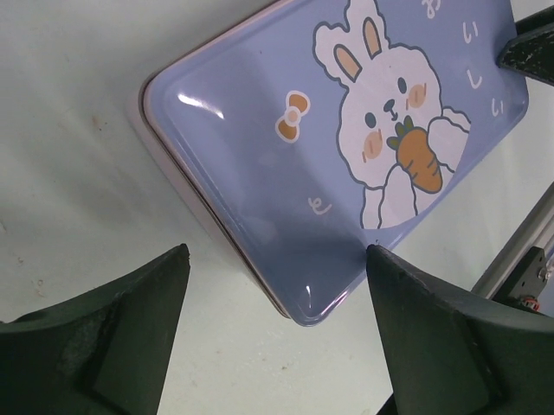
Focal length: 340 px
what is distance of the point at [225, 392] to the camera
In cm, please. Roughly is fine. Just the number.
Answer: 21
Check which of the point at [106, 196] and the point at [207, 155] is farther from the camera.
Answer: point at [106, 196]
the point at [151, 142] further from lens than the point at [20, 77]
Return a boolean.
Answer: true
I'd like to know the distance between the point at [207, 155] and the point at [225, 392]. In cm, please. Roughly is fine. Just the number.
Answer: 16
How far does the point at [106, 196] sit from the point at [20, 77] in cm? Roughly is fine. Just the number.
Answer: 5
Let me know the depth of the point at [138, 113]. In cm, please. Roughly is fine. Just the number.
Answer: 15
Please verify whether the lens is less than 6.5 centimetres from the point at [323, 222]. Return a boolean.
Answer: false
